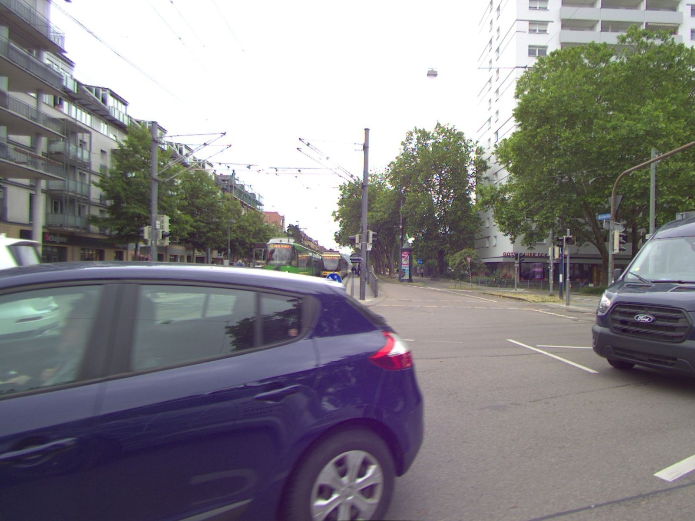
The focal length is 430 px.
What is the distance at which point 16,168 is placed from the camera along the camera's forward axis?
1087 inches

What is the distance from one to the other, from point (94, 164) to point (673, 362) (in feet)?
154

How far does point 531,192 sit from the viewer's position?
115 feet

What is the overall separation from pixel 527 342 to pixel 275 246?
26.5m

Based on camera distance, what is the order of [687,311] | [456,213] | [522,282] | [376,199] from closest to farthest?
[687,311] → [522,282] → [456,213] → [376,199]

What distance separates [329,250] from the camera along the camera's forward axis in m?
50.3

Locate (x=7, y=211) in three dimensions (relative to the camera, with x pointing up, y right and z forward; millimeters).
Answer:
(3315, -23771, 31748)

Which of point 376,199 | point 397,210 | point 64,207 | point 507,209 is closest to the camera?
point 507,209

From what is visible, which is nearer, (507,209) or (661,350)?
(661,350)

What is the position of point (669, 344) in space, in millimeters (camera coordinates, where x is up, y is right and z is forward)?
(-1001, 3989, 5031)

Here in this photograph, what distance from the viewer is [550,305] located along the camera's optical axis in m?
18.8

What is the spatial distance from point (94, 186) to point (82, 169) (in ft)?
6.68

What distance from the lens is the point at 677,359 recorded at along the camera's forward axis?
16.2ft

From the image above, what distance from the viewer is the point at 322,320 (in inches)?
92.4

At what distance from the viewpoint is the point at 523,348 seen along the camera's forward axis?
7839mm

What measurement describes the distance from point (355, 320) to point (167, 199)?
132 feet

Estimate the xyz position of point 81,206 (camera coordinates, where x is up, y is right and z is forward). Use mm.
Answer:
(4692, -23835, 40160)

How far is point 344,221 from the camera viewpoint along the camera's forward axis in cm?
7887

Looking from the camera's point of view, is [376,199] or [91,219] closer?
[91,219]

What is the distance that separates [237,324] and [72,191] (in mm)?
39796

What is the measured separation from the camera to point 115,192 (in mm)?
38654

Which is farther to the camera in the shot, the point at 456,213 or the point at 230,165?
the point at 456,213

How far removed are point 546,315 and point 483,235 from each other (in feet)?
163
